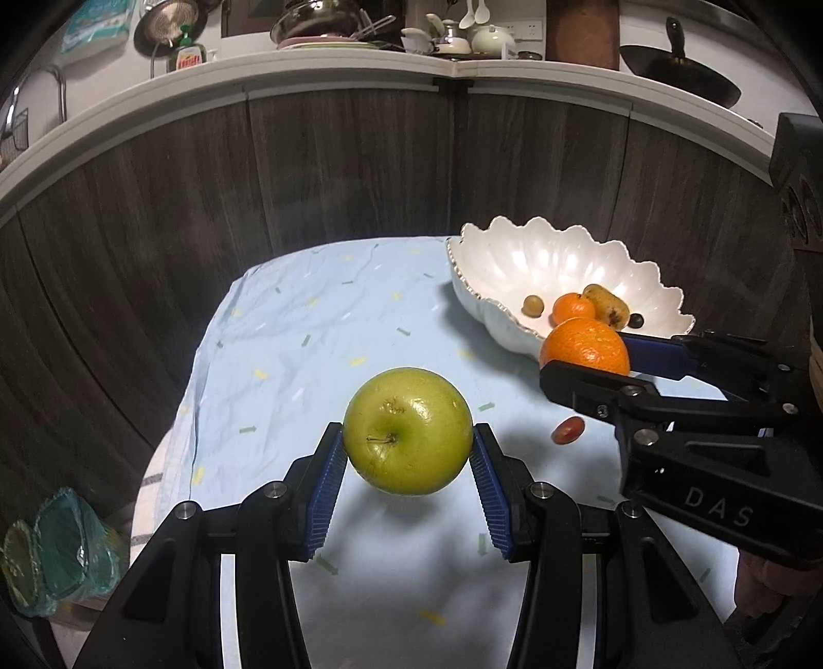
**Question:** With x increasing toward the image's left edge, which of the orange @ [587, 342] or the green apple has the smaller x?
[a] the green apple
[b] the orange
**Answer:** [b]

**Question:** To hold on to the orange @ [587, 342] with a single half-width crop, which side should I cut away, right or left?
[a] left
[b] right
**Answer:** [a]

